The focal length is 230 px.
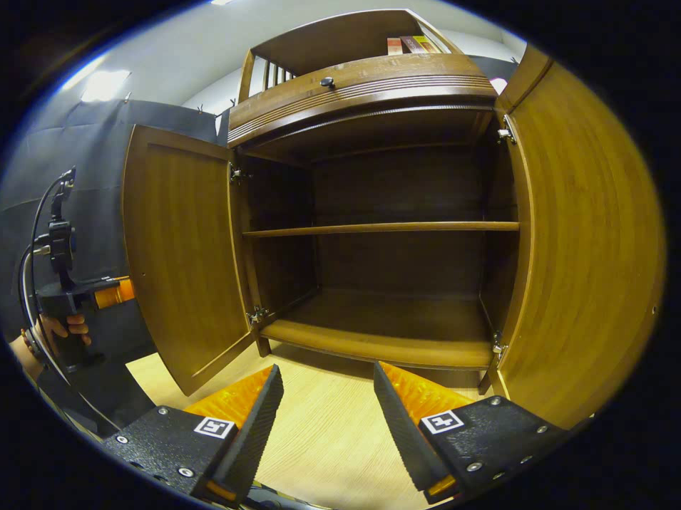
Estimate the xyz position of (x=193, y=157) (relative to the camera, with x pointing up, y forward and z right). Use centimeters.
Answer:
(21.3, 32.5, -26.9)

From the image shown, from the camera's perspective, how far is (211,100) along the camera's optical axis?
1.097 meters

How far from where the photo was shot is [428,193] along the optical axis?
596mm

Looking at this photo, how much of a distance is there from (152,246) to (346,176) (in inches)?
23.56

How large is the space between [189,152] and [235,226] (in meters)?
0.214

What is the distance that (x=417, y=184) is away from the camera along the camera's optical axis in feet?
1.982

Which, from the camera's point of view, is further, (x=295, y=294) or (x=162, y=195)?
(x=295, y=294)

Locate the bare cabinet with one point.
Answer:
[388, 233]

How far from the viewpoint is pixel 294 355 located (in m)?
0.581

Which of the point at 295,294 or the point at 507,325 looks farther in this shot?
the point at 295,294

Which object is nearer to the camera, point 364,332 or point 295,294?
point 364,332

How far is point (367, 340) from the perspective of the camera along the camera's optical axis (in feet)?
1.540

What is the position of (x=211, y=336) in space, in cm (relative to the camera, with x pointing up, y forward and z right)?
(-18.3, 37.0, -25.1)

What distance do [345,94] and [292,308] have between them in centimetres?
65.5

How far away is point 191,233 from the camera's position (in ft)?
1.126

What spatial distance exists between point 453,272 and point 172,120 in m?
1.632

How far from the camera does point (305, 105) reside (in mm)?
352

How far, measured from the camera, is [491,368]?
276mm
